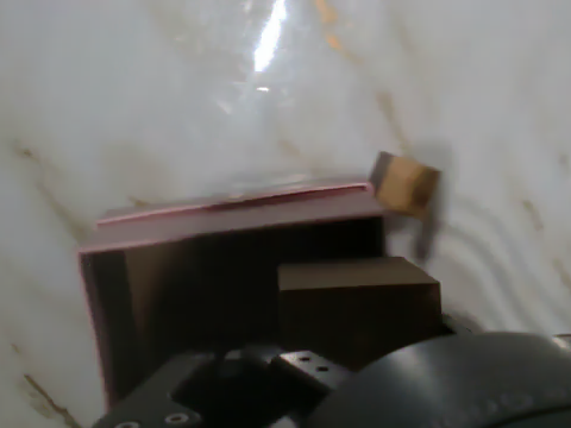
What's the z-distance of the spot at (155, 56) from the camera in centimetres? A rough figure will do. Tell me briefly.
Close to 32 centimeters.
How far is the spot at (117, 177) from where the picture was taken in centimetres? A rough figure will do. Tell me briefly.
Somewhere near 33 centimeters.
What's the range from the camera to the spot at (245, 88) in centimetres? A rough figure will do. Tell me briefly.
Maybe 33 centimeters.
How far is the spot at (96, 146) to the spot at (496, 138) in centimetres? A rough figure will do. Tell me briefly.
I'd say 25 centimeters.
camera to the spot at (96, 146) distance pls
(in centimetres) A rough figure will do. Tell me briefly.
Estimated at 33 centimeters.
